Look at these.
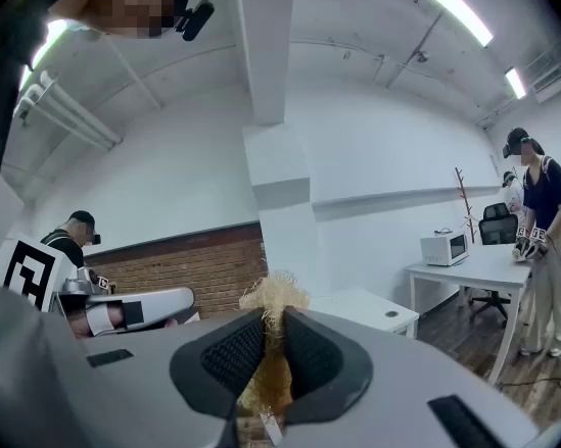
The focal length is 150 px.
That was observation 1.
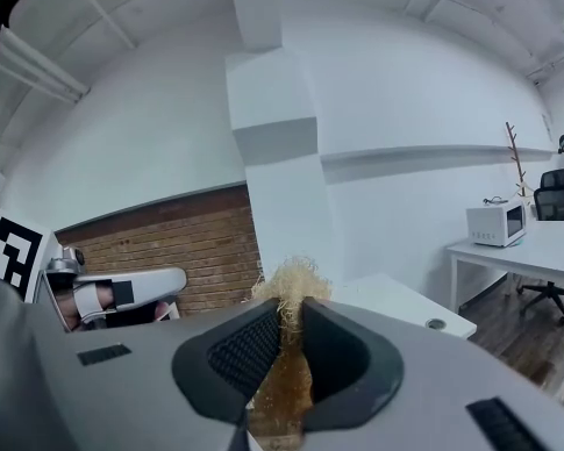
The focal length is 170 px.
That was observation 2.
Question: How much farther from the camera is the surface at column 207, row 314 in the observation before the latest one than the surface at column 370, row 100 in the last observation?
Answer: 0.30 m

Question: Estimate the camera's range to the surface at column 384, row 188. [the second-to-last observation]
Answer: around 1.22 m

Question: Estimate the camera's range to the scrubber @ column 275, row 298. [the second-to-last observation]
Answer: around 0.10 m

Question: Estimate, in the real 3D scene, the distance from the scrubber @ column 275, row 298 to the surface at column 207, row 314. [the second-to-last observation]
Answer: around 1.43 m

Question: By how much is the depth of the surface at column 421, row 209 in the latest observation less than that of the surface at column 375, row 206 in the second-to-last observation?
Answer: 0.32 m

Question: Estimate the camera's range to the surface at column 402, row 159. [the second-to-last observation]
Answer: around 1.28 m

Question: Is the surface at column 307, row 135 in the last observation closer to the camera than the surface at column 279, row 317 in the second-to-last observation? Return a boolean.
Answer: false

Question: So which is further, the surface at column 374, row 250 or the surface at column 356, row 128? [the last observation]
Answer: the surface at column 374, row 250

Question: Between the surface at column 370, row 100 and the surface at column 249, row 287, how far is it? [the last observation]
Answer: around 1.40 m

